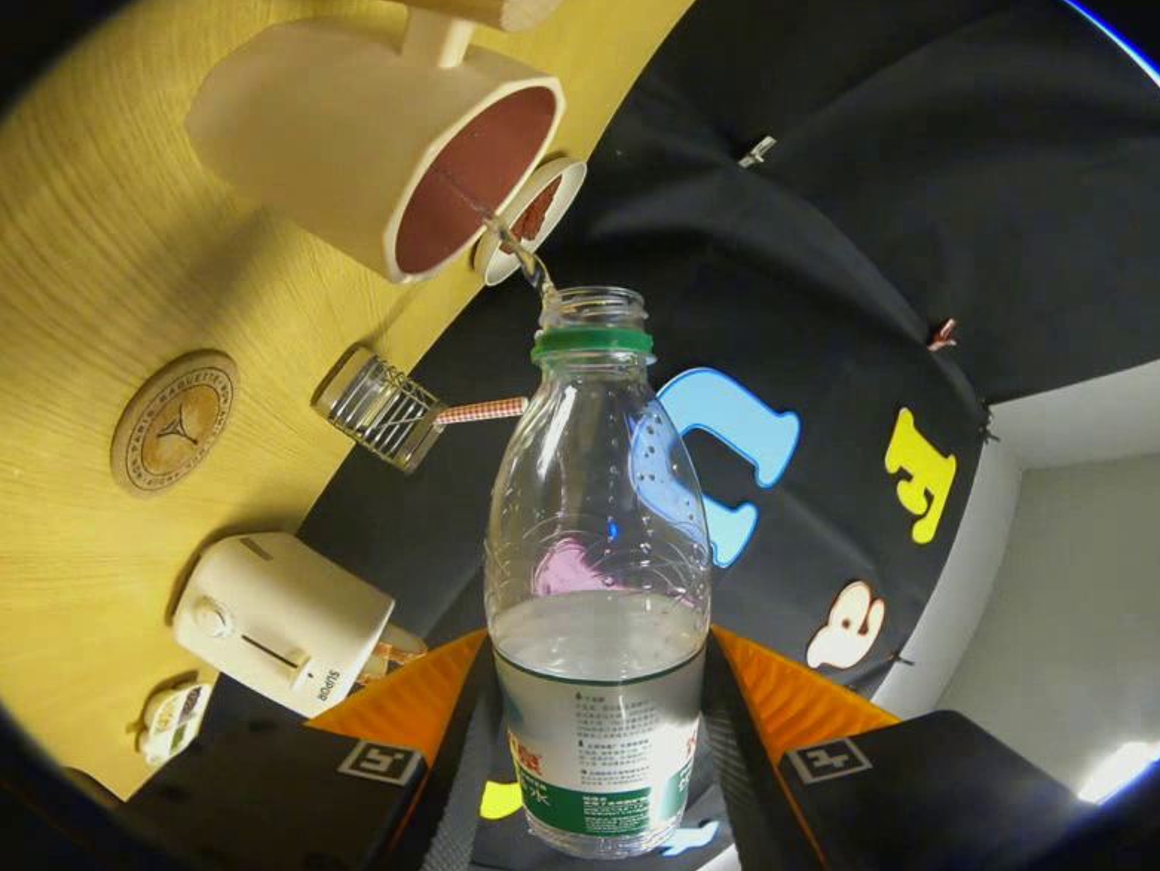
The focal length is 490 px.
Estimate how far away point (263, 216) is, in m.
0.17
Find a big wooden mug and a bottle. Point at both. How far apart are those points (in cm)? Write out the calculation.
Big wooden mug: at (379, 131), depth ≈ 8.5 cm
Bottle: at (597, 577), depth ≈ 10.0 cm
Difference across the image ≈ 12.8 cm
Depth difference = 10.0 - 8.5 = 1.5 cm
Total distance = sqrt(difference across the image^2 + depth difference^2) = sqrt(12.8^2 + 1.5^2) = 12.9 cm
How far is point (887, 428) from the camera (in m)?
1.05
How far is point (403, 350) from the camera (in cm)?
50.0
